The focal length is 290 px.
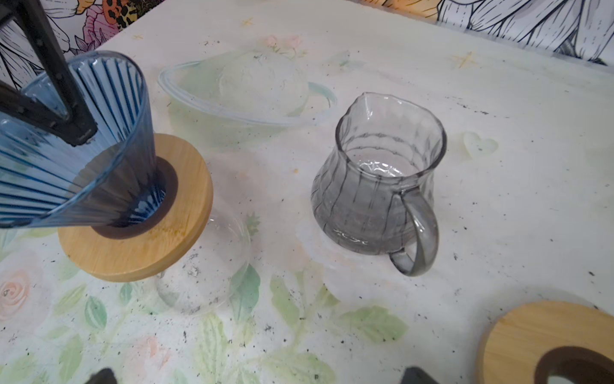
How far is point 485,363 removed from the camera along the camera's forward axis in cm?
21.2

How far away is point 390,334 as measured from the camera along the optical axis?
24.3 centimetres

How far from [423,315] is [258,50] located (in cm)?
40.2

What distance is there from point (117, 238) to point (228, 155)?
20.5 cm

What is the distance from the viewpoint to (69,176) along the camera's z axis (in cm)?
15.2

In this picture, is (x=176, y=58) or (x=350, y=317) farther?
(x=176, y=58)

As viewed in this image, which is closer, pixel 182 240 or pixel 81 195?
pixel 81 195

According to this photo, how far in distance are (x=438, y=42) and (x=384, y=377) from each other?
1.344 feet

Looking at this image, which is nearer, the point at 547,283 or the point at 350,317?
the point at 350,317

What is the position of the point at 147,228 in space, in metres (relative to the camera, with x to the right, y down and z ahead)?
(-0.095, 0.020, 0.156)

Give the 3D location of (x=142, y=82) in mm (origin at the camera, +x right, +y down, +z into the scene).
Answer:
(-78, -48, 129)

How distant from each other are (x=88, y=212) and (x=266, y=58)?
385mm

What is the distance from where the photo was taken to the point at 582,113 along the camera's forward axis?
37.4cm

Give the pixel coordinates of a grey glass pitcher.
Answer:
(377, 188)

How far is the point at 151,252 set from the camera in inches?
5.84

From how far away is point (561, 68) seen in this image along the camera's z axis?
41.5 centimetres

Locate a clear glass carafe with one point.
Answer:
(203, 276)

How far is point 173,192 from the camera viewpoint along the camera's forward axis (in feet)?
0.558

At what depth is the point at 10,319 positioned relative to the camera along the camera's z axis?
235 millimetres
